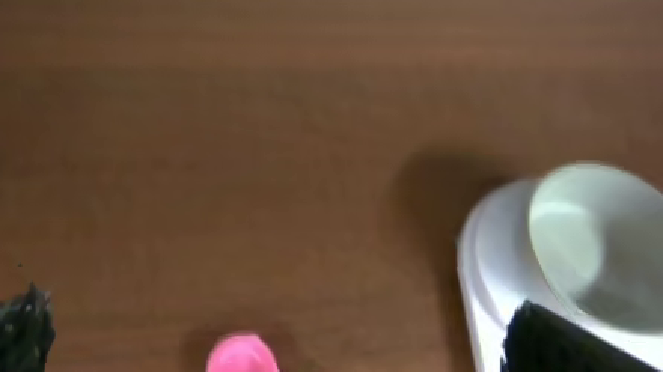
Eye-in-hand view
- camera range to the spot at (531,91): 51.6 centimetres.
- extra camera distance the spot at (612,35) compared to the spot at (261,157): 14.1 centimetres.
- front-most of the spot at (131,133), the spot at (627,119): The spot at (131,133).
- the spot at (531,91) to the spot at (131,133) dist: 39.8 centimetres.
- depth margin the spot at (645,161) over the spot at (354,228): 8.0 centimetres.
